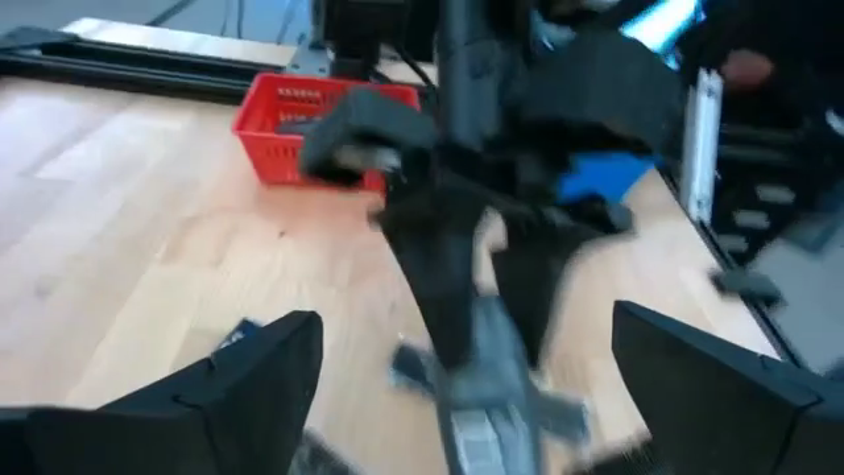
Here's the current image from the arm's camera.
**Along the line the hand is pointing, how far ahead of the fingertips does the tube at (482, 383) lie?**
0.046 metres

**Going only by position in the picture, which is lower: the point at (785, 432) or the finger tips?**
the point at (785, 432)

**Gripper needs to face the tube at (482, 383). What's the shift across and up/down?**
0.013 metres to the right; 0.057 metres down

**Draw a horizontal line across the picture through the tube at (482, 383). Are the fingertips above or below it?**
above

